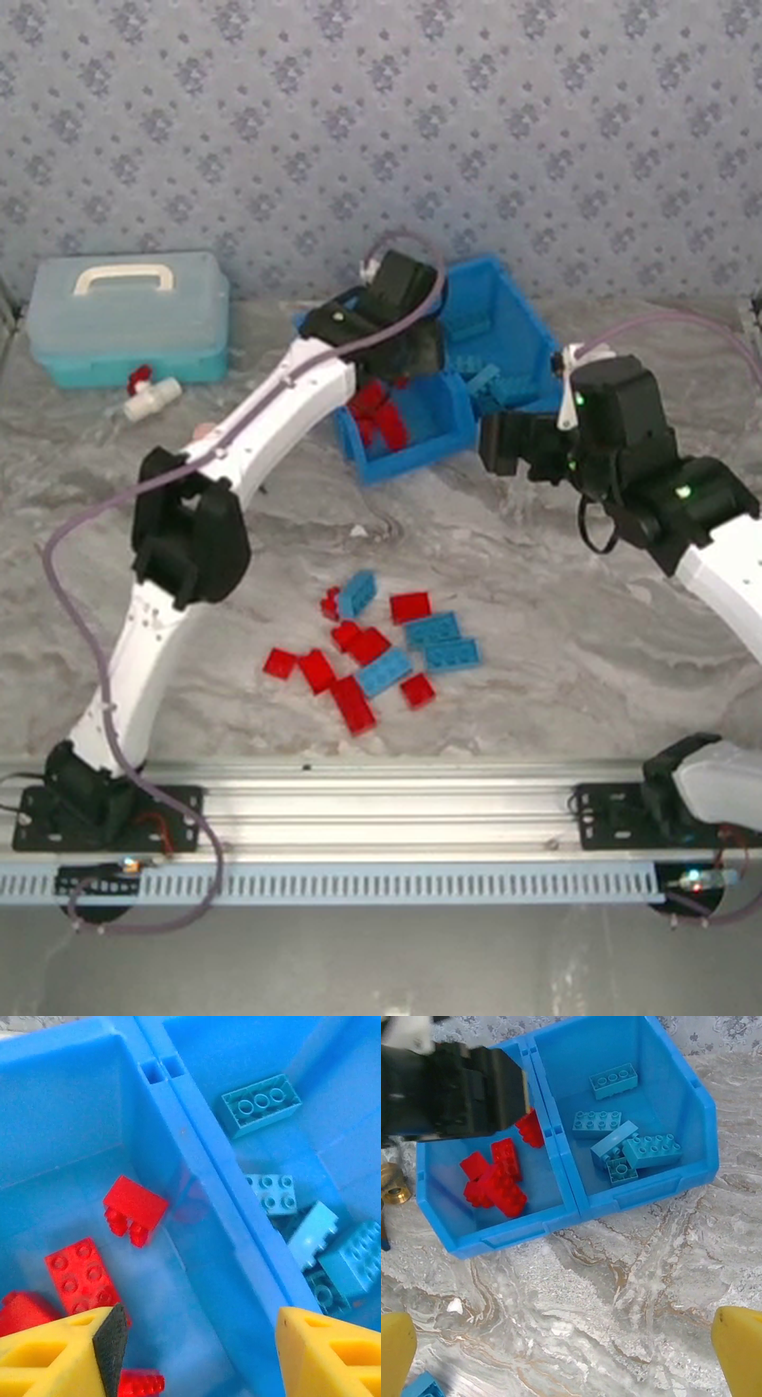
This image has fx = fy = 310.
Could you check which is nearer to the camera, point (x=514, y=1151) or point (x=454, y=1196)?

Point (x=454, y=1196) is closer to the camera.

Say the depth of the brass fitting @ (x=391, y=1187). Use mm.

Roughly 422 millimetres from the viewpoint.

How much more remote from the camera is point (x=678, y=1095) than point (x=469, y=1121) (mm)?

Around 134 millimetres, I think.

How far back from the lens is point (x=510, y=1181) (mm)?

I'd say 369 millimetres.

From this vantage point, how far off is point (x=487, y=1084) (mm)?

It's about 224 millimetres away.

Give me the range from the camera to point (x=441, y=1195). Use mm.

342 millimetres from the camera.

